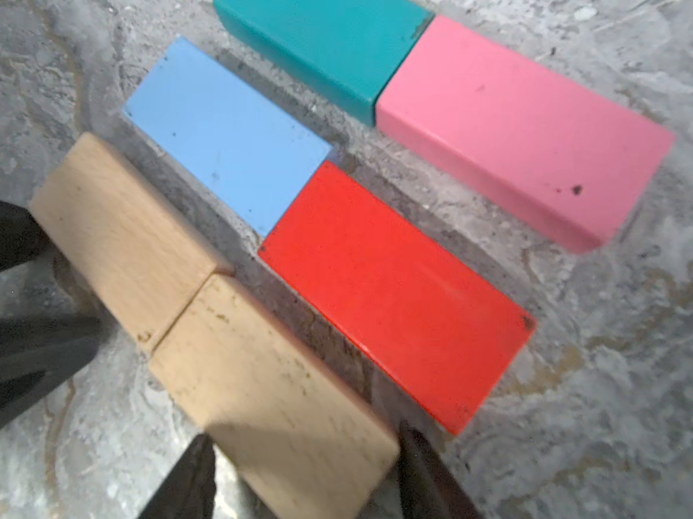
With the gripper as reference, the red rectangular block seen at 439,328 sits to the right.
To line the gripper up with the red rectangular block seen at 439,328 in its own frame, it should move 2.8 cm right and 3.1 cm up.
